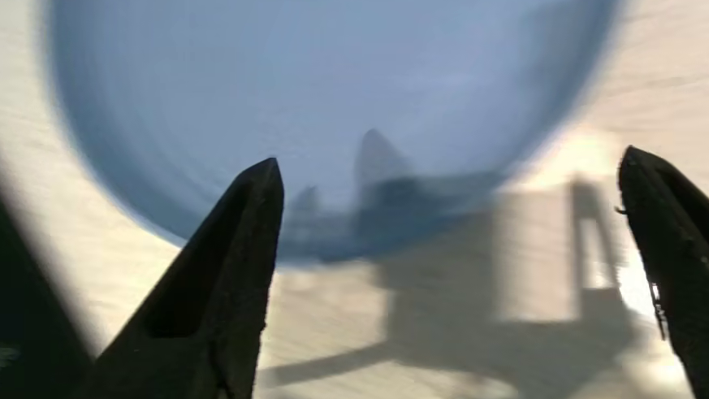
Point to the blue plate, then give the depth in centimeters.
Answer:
[334,60], 20.2 centimeters

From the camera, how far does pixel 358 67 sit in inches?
7.78

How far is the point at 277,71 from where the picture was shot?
0.209 metres

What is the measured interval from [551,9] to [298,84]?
0.096 meters

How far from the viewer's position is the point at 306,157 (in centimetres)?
19.8

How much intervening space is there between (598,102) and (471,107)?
0.046 meters

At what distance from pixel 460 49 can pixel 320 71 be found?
0.176 feet

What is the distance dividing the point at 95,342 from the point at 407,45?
165 millimetres

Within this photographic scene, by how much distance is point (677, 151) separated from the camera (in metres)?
0.168

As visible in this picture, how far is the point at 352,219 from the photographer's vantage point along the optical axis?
186mm

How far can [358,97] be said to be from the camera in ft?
0.642

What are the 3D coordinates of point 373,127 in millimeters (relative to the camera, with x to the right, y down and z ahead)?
(7, -26, 191)

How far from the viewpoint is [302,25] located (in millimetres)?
209

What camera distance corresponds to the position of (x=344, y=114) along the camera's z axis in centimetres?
19.6

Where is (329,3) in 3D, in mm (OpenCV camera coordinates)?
(-9, -76, 206)
